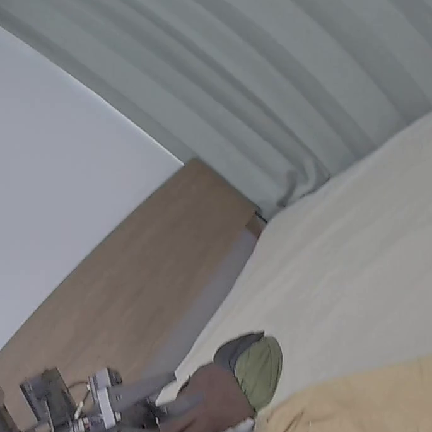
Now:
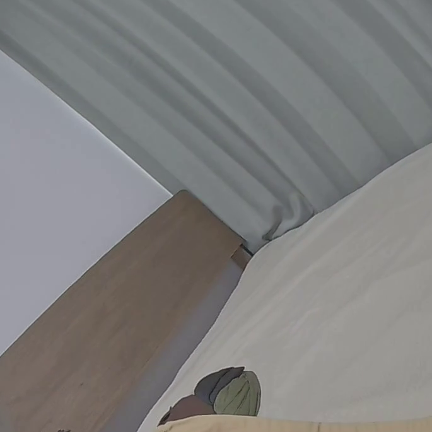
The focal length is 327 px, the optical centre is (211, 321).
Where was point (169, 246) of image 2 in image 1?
[182, 215]
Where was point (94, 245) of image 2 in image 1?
[106, 217]
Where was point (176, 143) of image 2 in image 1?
[186, 110]
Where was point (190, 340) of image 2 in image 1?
[207, 309]
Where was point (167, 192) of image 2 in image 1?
[178, 161]
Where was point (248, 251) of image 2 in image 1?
[263, 218]
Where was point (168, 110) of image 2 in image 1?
[176, 76]
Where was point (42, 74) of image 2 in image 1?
[45, 48]
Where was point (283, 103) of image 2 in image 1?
[295, 65]
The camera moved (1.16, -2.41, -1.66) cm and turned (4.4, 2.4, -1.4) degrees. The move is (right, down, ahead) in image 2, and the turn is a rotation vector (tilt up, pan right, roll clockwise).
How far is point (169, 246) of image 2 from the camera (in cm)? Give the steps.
Match in image 1: (182, 215)
Lens distortion: small
Corrected for the turn = (182, 215) rotated by (-4.4, -2.4, 1.4) degrees = (171, 241)
Parallax in y = 241 − 246 = -5 px, too small to triangulate
Depth ≈ 135.8 cm
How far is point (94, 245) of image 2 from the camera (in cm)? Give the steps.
Match in image 1: (106, 217)
Lens distortion: too large to triangulate
Depth ≈ 125.4 cm
